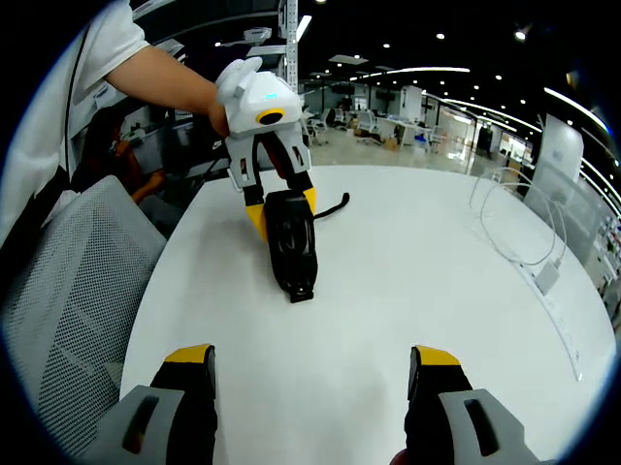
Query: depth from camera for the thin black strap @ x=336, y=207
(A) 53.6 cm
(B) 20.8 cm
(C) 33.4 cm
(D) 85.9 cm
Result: C
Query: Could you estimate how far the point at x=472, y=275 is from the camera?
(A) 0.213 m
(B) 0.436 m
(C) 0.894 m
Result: A
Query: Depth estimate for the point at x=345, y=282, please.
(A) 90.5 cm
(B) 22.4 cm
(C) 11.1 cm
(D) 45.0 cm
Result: B
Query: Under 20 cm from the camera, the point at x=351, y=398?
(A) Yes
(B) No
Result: A
